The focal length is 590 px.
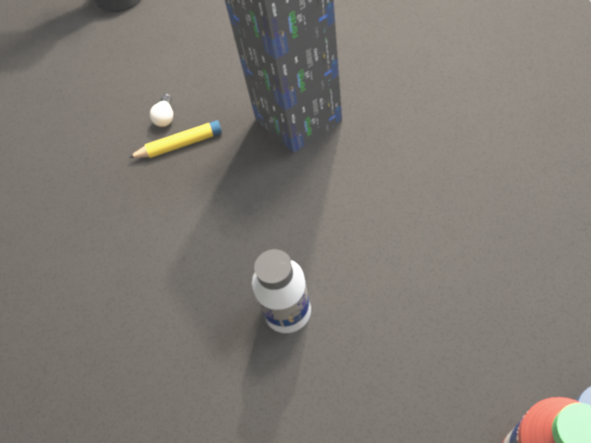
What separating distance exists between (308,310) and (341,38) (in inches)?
14.44

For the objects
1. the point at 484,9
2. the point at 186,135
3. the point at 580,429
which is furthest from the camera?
the point at 484,9

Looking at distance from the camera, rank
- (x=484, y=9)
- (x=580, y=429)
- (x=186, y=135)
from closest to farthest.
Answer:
(x=580, y=429) < (x=186, y=135) < (x=484, y=9)

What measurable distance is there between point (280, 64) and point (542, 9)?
14.91 inches

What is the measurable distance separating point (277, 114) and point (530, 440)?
37.7 cm

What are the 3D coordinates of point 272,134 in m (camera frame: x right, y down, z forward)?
(-0.026, -0.096, 0.653)

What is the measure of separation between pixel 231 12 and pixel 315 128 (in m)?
0.15

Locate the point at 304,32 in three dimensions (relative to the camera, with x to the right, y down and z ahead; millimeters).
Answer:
(8, -167, 521)

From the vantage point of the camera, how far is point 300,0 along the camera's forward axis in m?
0.49

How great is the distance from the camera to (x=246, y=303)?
21.64 inches

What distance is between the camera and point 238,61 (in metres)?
0.72

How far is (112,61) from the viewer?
750 mm

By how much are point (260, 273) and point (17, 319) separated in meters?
0.27

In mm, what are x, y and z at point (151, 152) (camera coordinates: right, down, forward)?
(-158, -76, 647)

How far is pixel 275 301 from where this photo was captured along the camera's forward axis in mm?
475

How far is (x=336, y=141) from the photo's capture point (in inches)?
25.15

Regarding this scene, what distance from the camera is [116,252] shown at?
59.6cm

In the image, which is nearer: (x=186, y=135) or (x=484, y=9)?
(x=186, y=135)

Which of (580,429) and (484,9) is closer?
(580,429)

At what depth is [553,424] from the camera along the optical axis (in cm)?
36.0

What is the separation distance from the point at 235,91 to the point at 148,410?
37.3 cm

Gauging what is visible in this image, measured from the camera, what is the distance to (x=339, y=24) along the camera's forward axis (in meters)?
0.74
